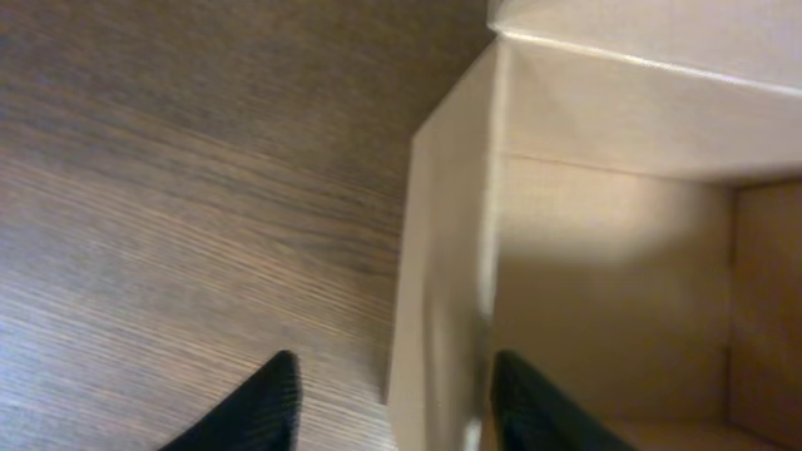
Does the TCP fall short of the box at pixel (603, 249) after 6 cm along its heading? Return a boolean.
true

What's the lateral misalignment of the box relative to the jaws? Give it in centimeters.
My estimate is 10.4 cm to the right.

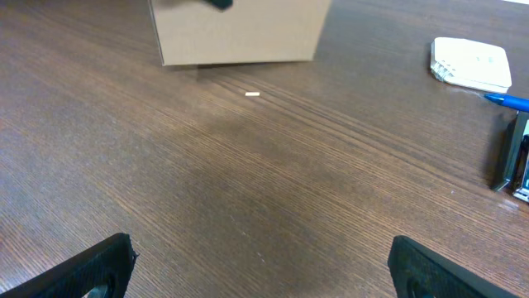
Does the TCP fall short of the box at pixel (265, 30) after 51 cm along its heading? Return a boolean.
false

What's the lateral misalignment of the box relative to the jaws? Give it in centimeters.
My estimate is 0.2 cm to the right.

